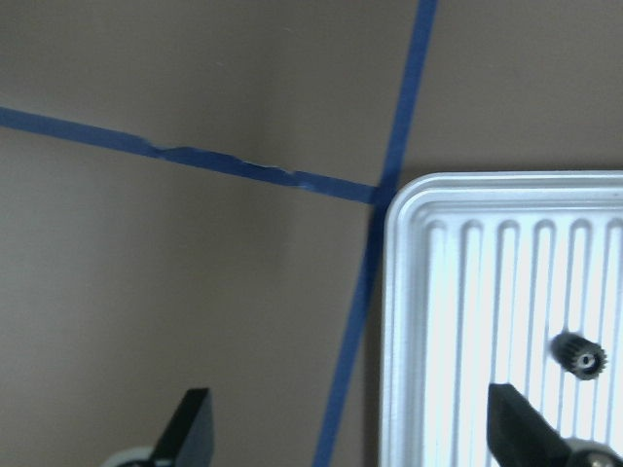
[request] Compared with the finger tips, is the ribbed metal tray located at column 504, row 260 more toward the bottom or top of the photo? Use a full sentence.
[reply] The ribbed metal tray located at column 504, row 260 is closer to the top edge than the finger tips.
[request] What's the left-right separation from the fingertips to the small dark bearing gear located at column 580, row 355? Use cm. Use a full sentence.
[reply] The off-center distance of the small dark bearing gear located at column 580, row 355 from the gripper centerline is 13.2 cm right.
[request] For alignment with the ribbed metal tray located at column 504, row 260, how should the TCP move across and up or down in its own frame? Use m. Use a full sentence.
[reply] To center the ribbed metal tray located at column 504, row 260 on the tool axis, the gripper moves 0.093 m right and 0.036 m up.
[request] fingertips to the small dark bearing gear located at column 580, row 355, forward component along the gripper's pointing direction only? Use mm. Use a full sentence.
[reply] The along-axis distance from the fingertips to the small dark bearing gear located at column 580, row 355 works out to 80 mm.
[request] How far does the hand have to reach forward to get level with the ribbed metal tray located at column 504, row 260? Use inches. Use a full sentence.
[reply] Only counting the approach direction, the ribbed metal tray located at column 504, row 260 is forward of the fingertip plane by 3.6 in.
